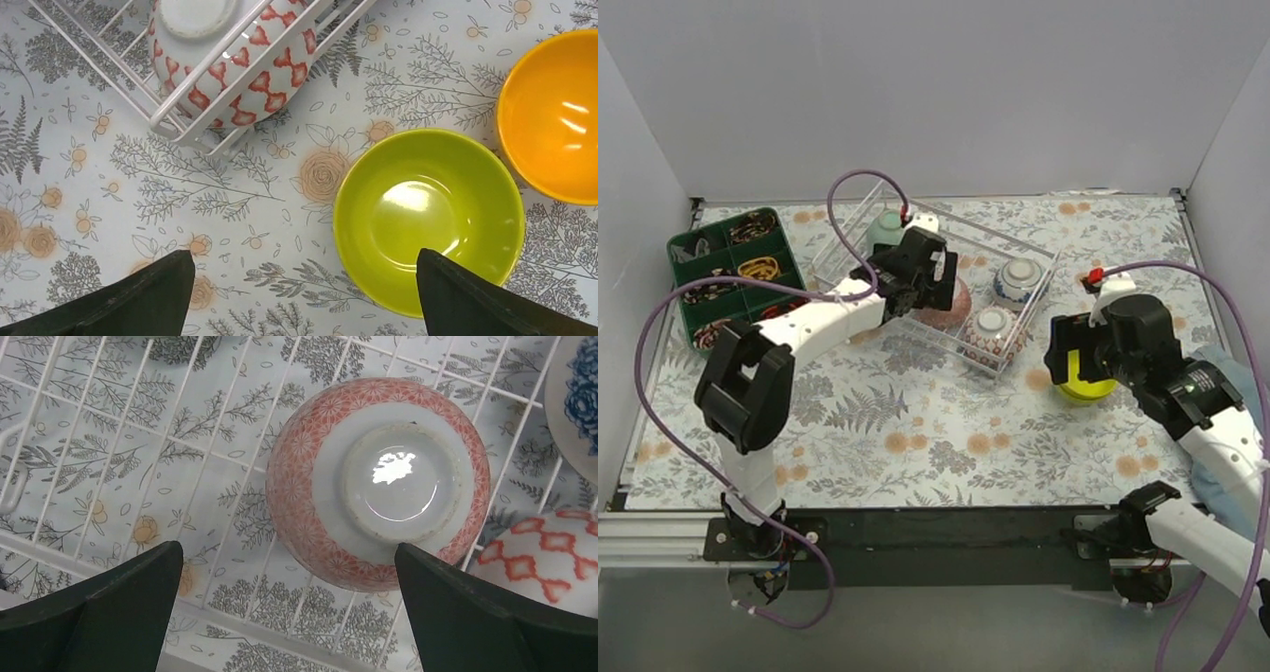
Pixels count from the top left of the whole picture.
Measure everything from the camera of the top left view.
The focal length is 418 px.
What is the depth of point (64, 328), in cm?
7.7
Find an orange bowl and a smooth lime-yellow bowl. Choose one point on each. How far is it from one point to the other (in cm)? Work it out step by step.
Orange bowl: at (575, 116), depth ≈ 29.3 cm
Smooth lime-yellow bowl: at (430, 220), depth ≈ 28.9 cm
Gap across the image ≈ 12.9 cm
Depth gap = 29.3 - 28.9 = 0.4 cm
Straight-line distance = √(gap across the image² + depth gap²) = √(12.9² + 0.4²) = 12.9 cm
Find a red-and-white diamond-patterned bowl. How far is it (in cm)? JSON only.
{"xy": [248, 53], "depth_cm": 24.0}
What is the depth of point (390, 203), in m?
0.292
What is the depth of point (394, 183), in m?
0.291
